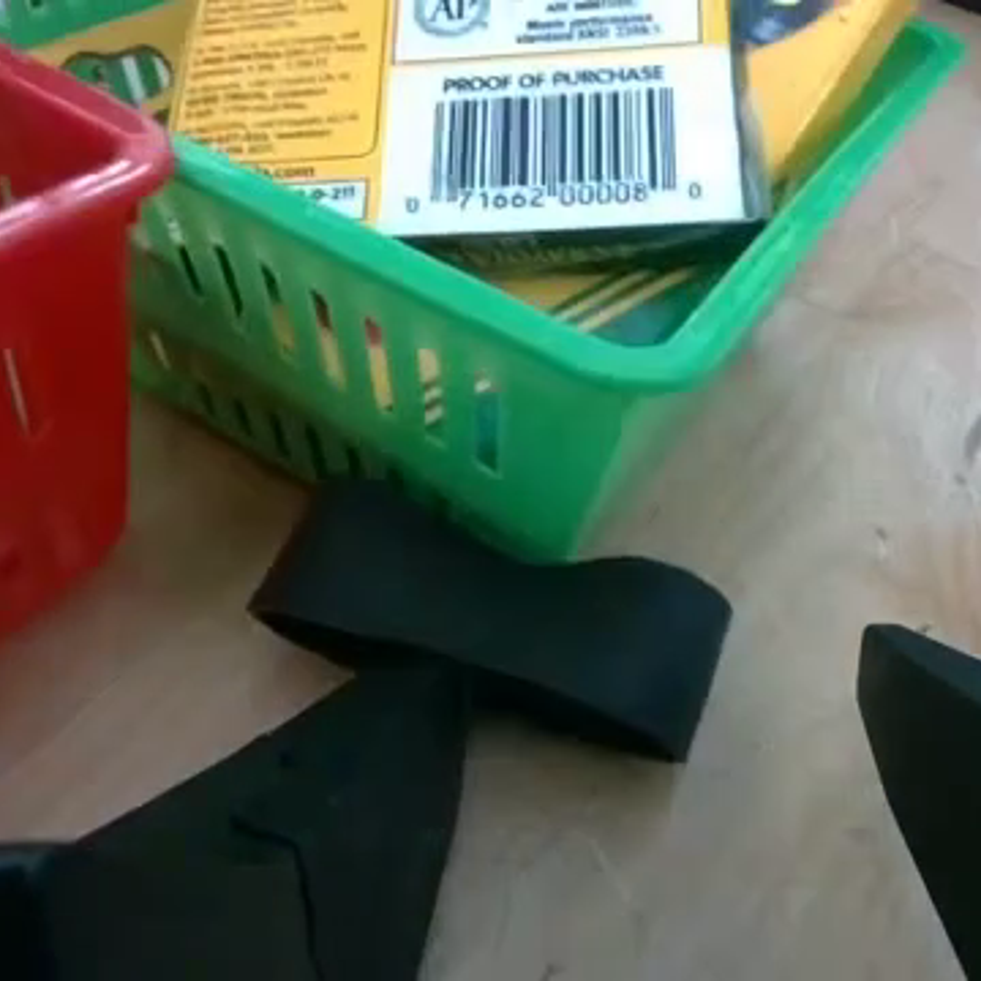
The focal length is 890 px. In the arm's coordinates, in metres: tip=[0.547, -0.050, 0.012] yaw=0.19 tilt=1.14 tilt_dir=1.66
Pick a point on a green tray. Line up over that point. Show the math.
Green tray: pixel (554, 369)
Going straight down, the gripper lands at: (665, 652)
Gap right in the image ~ -0.022 m
Gap up in the image ~ -0.004 m
Image right, in the arm's axes = (cos(yaw), sin(yaw)) = (cos(0.19), sin(0.19)) = (0.982, 0.189)
Image up, in the arm's axes = (-sin(yaw), cos(yaw)) = (-0.189, 0.982)
Move = gap right * image right + gap up * image up = -0.022 * (0.982, 0.189) + (-0.004) * (-0.189, 0.982) = (-0.021, -0.008) m
Goal = tip + move = (0.547, -0.050) + (-0.021, -0.008) = (0.526, -0.058) m
Distance to move = sqrt((-0.021)**2 + (-0.008)**2) = 0.022 m
Lined up to begin with (within 0.02 m)? 0.022 >= 0.02, so no
